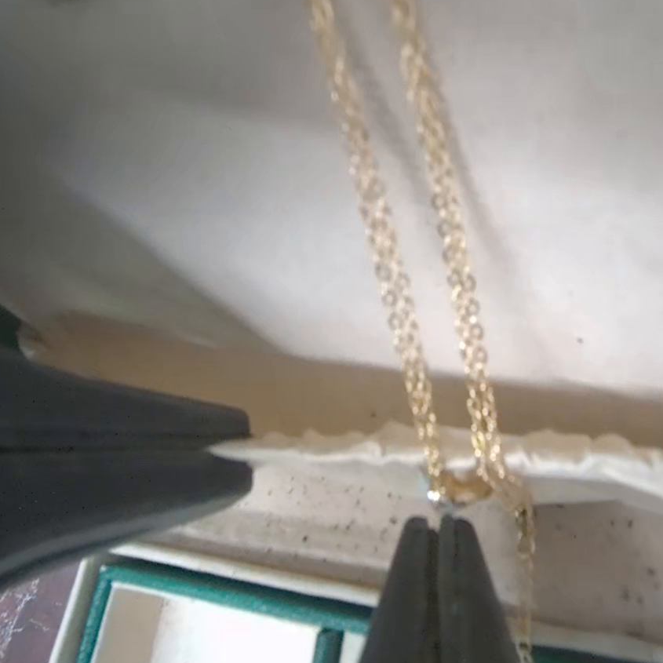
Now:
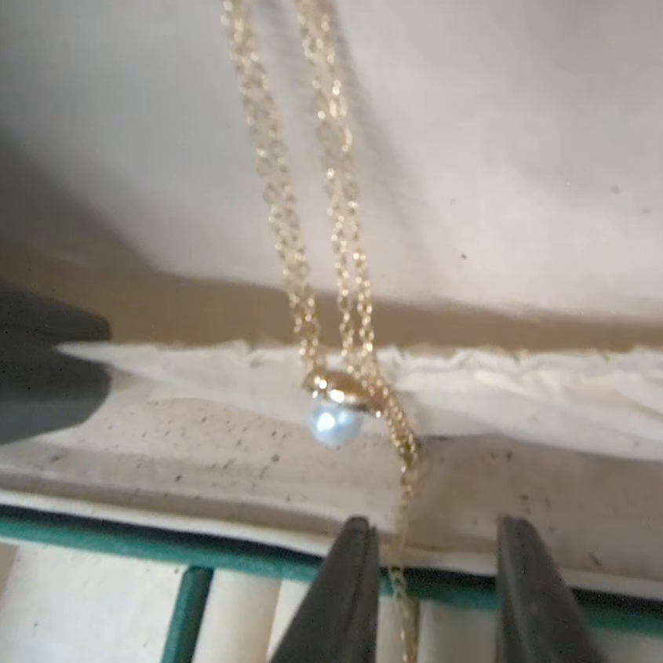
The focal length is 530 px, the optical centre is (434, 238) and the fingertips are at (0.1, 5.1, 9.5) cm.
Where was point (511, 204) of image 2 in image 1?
[631, 294]
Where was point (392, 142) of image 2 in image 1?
[508, 245]
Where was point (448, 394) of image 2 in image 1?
[572, 481]
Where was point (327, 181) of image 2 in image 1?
[444, 281]
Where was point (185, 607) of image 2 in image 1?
out of view
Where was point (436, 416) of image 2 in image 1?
[556, 491]
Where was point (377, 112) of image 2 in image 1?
[494, 221]
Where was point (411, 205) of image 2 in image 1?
[526, 297]
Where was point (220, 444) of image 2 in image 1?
[340, 504]
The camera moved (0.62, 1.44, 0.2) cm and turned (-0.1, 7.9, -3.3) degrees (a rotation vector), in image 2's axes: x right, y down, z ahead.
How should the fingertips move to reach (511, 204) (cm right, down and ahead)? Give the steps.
Match in image 1: (631, 294)
Lens distortion: small
With the camera's turn undone = (631, 294) rotated by (0.1, -7.9, 3.3) degrees = (548, 300)
Shift in y = 300 − 204 = 96 px
Pixels from centre = 300 − 238 = 62 px
Depth = (focal length × move down − pixels from centre × move ahead) / shift = (530 × 1.44 − 62 × 0.2) / 96 = (763.2 − 12.4) / 96 = 750.8 / 96 = 7.8 cm
Right of the camera = (x − centre x) × depth / focal length = (511 − 434) × 7.8 / 530 = 1.1 cm
Down from the camera = (y − centre y) × depth / focal length = (204 − 238) × 7.8 / 530 = -0.5 cm
From the fingertips = (right, down, depth) − fingertips = (1.1, -0.5, 7.8) − (0.1, 5.1, 9.5) = (1.0, -5.6, -1.7) cm
Between the fingers? no
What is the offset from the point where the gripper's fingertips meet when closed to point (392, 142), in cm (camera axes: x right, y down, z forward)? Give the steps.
Match in image 1: (508, 245)
Lens distortion: small
With the camera's turn undone = (508, 245) rotated by (0.1, -7.9, 3.3) degrees = (434, 246)
Shift in y = 246 − 142 = 104 px
Pixels from centre = 246 − 238 = 8 px
Depth = (focal length × move down − pixels from centre × move ahead) / shift = (530 × 1.44 − 8 × 0.2) / 104 = (763.2 − 1.6) / 104 = 761.6 / 104 = 7.3 cm
Right of the camera = (x − centre x) × depth / focal length = (392 − 434) × 7.3 / 530 = -0.6 cm
Down from the camera = (y − centre y) × depth / focal length = (142 − 238) × 7.3 / 530 = -1.3 cm
From the fingertips = (right, down, depth) − fingertips = (-0.6, -1.3, 7.3) − (0.1, 5.1, 9.5) = (-0.7, -6.4, -2.2) cm
Between the fingers? no
